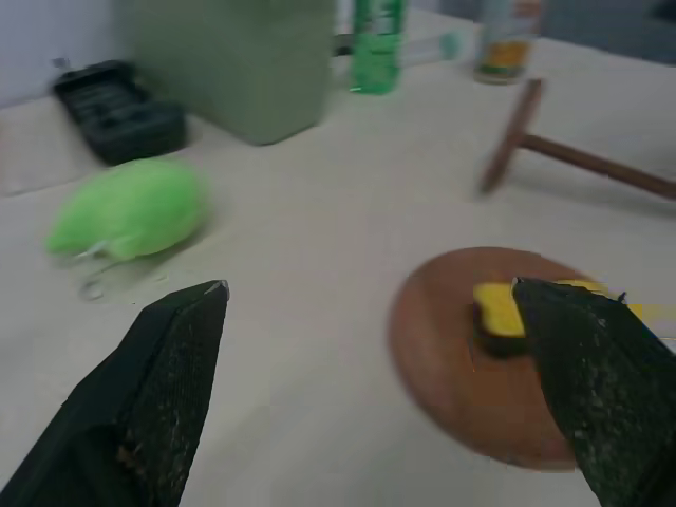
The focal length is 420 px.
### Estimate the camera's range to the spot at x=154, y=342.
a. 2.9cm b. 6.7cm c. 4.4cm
b. 6.7cm

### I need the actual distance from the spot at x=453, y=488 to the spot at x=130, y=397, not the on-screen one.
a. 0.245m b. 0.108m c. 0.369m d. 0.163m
d. 0.163m

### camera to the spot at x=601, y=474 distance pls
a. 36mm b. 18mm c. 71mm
c. 71mm

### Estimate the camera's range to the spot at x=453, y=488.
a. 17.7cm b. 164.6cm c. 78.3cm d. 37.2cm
a. 17.7cm

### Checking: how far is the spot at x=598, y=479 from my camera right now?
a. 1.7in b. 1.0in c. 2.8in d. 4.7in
c. 2.8in

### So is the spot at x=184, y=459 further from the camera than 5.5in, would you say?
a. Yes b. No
b. No

